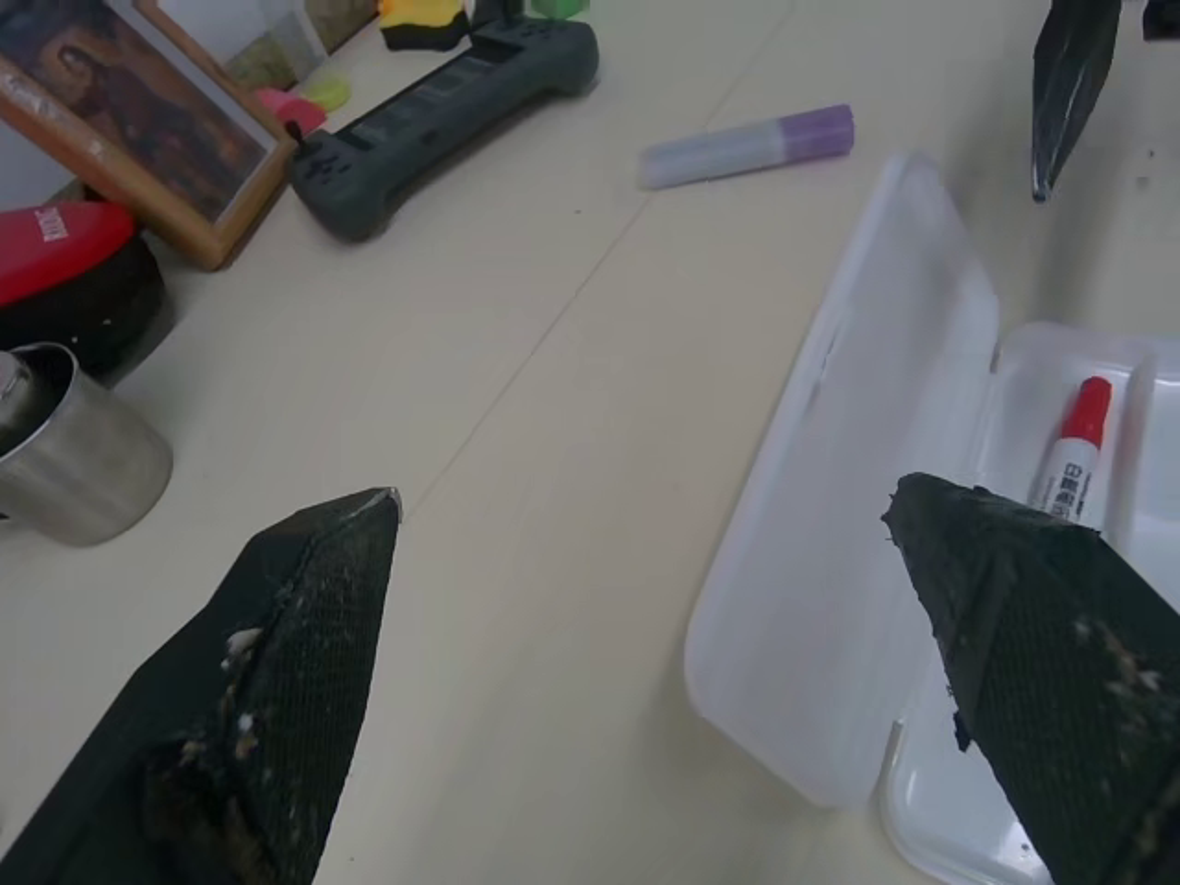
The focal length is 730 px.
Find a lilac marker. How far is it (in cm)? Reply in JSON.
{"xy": [747, 150], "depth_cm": 37.9}
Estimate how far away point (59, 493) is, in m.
0.320
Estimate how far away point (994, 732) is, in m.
0.077
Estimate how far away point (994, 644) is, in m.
0.077
